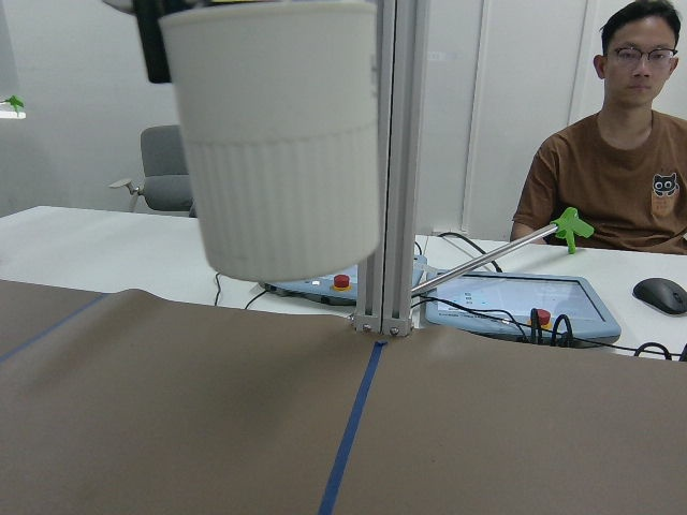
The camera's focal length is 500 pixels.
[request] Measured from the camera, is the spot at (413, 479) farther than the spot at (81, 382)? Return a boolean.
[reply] False
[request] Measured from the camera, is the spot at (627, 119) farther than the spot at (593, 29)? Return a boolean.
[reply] False
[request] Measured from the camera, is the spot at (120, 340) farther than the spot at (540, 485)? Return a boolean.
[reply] True
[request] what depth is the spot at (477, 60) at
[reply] Roughly 87.4 inches.
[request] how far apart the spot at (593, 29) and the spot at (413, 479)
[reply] Roughly 89.7 inches.
